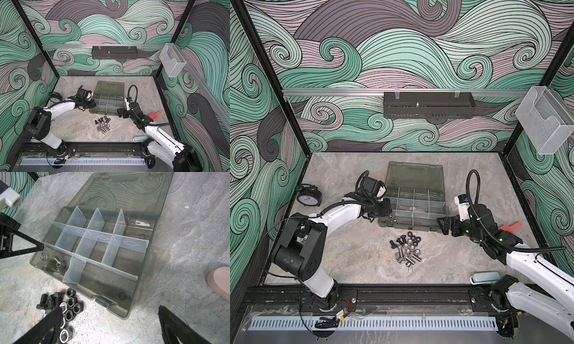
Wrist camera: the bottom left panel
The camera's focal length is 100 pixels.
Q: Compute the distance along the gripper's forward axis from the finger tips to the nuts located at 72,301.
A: 10.9 cm.
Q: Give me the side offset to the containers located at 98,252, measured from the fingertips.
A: 2.6 cm to the left.
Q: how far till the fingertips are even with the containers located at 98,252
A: 18.3 cm.
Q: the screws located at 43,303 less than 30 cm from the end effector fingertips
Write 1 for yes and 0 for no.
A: 1
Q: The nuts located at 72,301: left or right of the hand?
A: Left.
